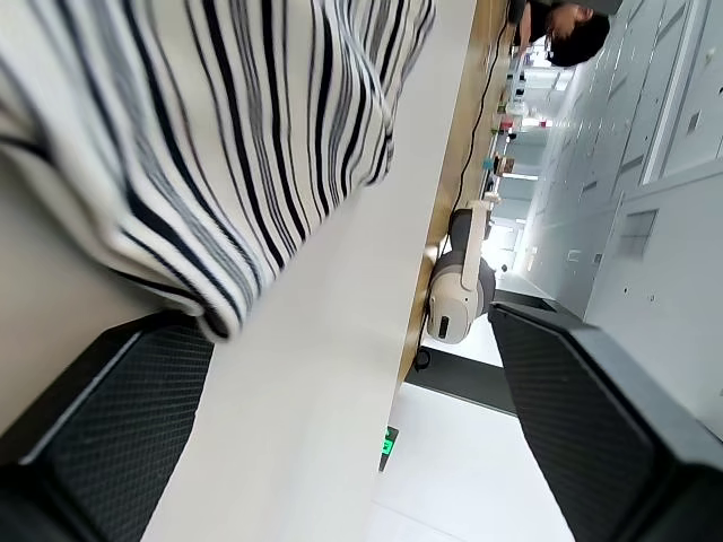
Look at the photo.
Which of these is closer to the viewer: point 69,230 or point 512,306? Answer: Point 69,230.
Using depth, how far is point 199,293 from point 512,306? A rough figure will do. Answer: 0.08 m.
Between point 293,459 and point 516,326, which is nearer the lens? Answer: Point 516,326.
So how far away from us is point 61,181 in this picture? A rough figure will do. Answer: 0.06 m.
Does point 145,478 fall at a range of less than 0.1 m from the camera? (yes/no) Answer: Yes.
how far away is point 199,293 from the camera in this shot
A rough figure will do. Answer: 0.09 m.
Kindly provide the distance between point 293,459 and point 61,181. A rough figure will do. Answer: 0.19 m.
